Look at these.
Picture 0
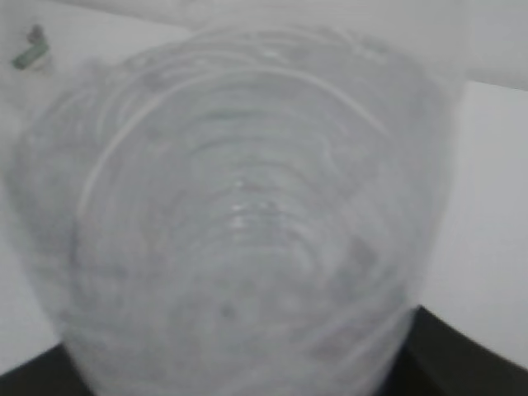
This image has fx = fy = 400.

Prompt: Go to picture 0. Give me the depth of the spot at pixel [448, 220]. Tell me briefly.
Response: Roughly 0.24 m from the viewpoint.

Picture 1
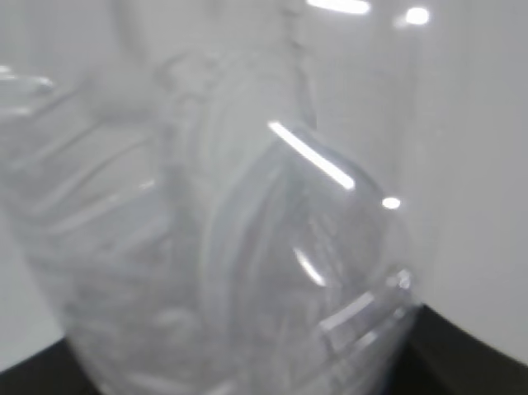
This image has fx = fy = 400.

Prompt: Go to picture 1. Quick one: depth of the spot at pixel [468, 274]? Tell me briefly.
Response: Roughly 0.31 m from the viewpoint.

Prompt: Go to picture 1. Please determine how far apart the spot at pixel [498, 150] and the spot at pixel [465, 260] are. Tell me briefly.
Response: 0.10 m or so.

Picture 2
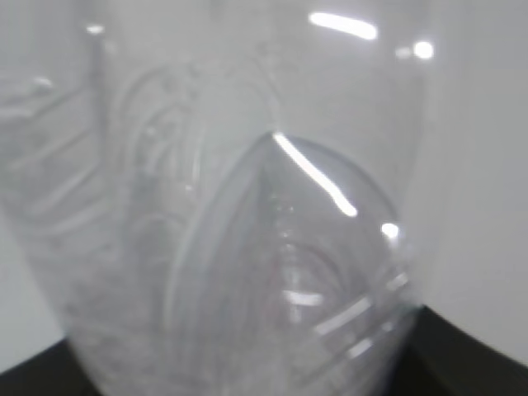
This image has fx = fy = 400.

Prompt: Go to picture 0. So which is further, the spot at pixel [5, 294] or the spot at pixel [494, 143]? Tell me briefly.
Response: the spot at pixel [494, 143]

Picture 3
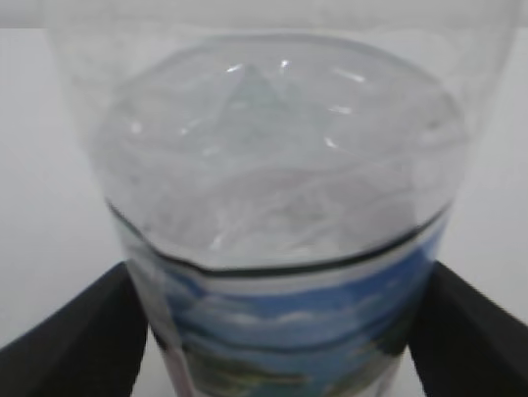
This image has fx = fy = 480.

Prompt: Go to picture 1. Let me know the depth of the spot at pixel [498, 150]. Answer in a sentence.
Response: It's 0.34 m away.

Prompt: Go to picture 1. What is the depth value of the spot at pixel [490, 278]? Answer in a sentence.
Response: It's 0.31 m away.

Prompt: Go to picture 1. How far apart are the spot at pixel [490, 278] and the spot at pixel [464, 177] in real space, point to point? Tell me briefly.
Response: Straight line: 0.08 m.

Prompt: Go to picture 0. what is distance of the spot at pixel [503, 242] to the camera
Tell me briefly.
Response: Looks like 0.22 m.

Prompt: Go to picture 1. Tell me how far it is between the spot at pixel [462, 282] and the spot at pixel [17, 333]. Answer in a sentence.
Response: I'd say 0.32 m.

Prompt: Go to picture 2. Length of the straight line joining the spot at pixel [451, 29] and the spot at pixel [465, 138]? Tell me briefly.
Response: About 0.11 m apart.

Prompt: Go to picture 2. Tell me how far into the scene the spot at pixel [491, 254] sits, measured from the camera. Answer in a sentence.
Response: The camera is 0.33 m from the spot at pixel [491, 254].

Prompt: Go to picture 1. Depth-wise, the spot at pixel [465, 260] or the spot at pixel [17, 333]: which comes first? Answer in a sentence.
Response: The spot at pixel [17, 333] is nearer.

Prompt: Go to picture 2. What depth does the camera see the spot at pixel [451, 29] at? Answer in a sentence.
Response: I'd say 0.39 m.

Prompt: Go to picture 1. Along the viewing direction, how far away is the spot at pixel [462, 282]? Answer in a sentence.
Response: The camera is 0.31 m from the spot at pixel [462, 282].

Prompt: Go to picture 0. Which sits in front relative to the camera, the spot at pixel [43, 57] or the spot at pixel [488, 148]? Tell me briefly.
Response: The spot at pixel [488, 148], it seems.

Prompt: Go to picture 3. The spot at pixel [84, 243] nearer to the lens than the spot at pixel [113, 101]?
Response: Yep.

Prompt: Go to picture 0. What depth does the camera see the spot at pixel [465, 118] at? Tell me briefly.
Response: Close to 0.31 m.

